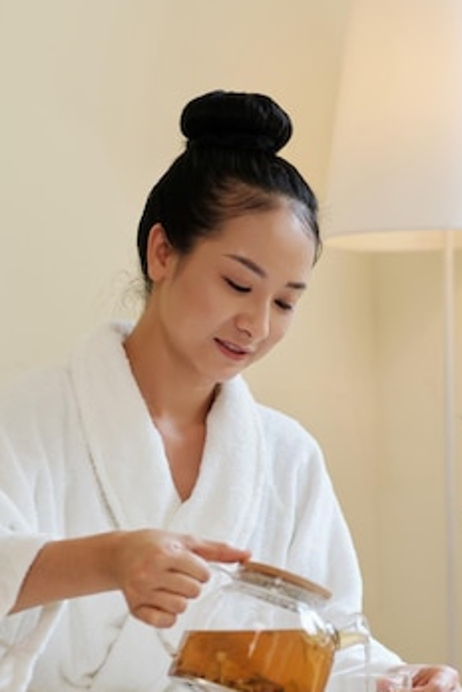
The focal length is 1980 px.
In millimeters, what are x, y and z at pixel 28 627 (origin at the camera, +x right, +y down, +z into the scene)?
(-190, 265, 1868)

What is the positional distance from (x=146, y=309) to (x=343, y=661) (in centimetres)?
43

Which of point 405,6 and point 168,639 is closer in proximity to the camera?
point 168,639

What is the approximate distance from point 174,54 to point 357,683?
1435mm

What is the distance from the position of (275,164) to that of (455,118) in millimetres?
942

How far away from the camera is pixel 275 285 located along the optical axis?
75.9 inches

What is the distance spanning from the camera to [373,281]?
3334mm

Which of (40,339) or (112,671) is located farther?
(40,339)

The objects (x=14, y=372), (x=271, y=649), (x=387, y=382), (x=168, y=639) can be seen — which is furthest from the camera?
(x=387, y=382)

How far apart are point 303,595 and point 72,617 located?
1.36 ft

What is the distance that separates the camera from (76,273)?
2.79 m

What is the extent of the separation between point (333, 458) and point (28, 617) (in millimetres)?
1400

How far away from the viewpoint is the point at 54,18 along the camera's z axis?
2.77m

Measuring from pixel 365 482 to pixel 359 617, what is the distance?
5.41 feet

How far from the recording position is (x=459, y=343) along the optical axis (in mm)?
3216

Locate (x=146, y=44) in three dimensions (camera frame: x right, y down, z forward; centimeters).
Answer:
(-12, -44, 292)

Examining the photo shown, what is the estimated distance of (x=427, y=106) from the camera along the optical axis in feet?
9.52

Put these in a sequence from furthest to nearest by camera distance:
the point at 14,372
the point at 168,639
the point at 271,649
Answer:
the point at 14,372 > the point at 168,639 > the point at 271,649

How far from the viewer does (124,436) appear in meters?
1.96

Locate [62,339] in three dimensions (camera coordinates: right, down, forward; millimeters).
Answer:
(-234, -10, 2771)

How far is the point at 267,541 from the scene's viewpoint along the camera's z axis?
2.05 metres

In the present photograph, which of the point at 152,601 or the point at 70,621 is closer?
the point at 152,601

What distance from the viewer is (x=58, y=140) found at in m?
2.77
